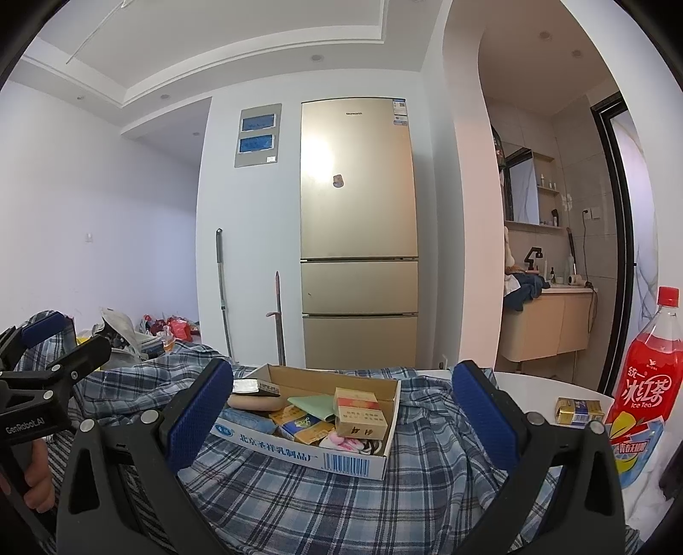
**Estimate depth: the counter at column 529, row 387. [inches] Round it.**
about 15 in

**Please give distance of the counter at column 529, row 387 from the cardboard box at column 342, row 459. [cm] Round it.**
about 38 cm

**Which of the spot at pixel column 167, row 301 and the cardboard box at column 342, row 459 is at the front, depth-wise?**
the cardboard box at column 342, row 459

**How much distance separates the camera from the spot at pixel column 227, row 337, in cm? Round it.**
about 174 cm

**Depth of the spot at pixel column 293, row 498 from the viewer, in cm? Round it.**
about 19 cm

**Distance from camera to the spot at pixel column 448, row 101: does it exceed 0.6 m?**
yes

